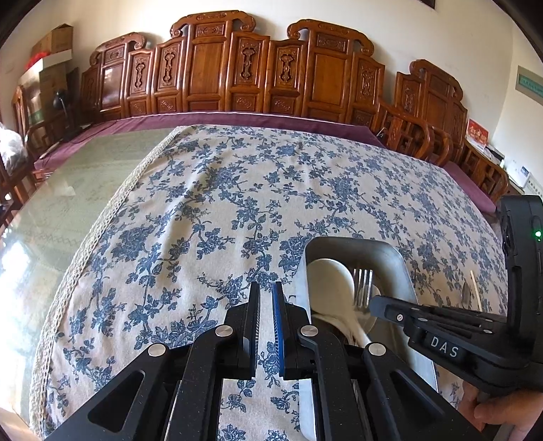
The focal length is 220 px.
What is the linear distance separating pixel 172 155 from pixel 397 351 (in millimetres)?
544

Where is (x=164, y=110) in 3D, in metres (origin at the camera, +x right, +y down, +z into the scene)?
(-0.665, -0.702, 1.129)

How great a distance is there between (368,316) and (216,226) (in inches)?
9.06

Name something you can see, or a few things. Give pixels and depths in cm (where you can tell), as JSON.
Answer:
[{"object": "large white ladle spoon", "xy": [329, 284], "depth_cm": 21.3}, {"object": "grey metal tray", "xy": [391, 252], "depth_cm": 23.4}, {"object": "metal fork", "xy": [363, 287], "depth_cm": 21.1}, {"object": "metal spoon", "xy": [466, 295]}]

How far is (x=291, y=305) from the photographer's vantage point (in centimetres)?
9.6

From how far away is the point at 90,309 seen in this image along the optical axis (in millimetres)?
178

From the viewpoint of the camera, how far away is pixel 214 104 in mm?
1135

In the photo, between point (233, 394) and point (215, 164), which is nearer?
point (233, 394)

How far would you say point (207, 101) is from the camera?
1123mm

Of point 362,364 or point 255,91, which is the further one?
point 255,91

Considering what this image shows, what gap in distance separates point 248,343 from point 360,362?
4.4cm

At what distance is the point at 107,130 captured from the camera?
3.087 feet

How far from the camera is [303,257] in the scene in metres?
0.206

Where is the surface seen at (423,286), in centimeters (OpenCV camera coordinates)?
(22.8, 9.4, 25.6)

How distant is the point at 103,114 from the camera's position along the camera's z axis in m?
1.077

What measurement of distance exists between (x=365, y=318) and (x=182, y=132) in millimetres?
612

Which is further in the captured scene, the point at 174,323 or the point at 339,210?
the point at 339,210

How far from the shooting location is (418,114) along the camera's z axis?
109.8 centimetres
